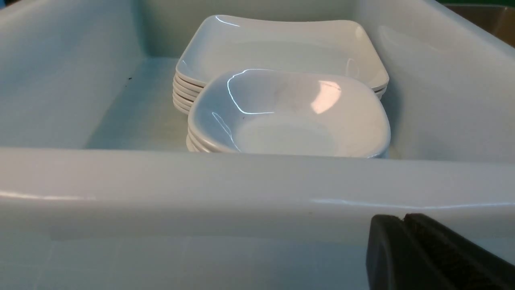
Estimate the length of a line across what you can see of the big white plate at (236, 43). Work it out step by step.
Real size ~ 23.3 cm
Edge pixels: (185, 50), (377, 54)
Size in the image = sqrt((377 - 185)**2 + (54 - 50)**2) = 192 px
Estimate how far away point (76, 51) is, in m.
0.383
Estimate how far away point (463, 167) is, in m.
0.139
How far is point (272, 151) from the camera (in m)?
0.236
